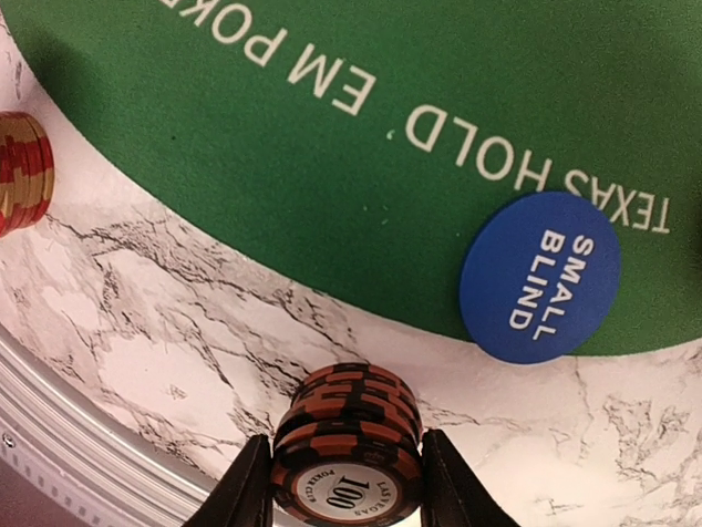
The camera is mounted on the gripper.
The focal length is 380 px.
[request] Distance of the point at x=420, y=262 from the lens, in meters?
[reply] 0.094
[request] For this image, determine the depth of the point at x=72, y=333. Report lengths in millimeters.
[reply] 111
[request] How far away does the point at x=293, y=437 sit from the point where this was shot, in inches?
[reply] 3.2
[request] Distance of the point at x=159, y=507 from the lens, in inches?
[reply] 5.8
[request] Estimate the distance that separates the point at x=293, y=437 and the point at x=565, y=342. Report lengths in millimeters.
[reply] 78
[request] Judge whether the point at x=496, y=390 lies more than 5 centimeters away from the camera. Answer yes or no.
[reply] Yes.
